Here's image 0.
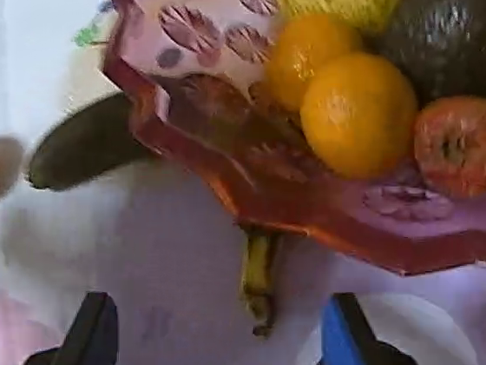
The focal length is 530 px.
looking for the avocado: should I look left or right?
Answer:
right
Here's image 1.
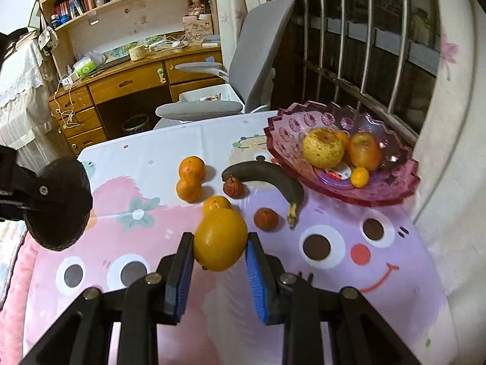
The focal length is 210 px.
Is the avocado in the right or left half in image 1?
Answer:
left
